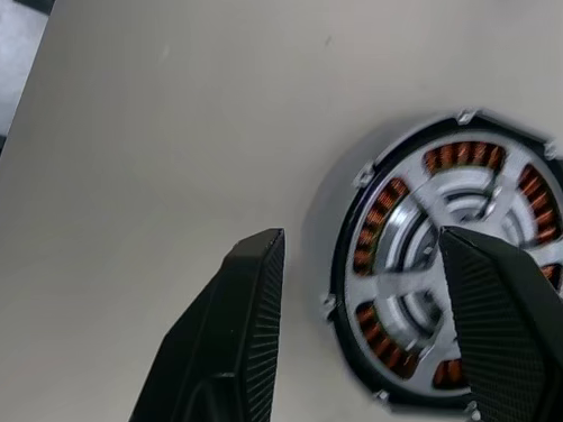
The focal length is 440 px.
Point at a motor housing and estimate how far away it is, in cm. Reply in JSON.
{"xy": [408, 285], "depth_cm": 13.5}
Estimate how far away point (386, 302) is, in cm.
13.4
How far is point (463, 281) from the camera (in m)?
0.09
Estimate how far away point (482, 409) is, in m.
0.08
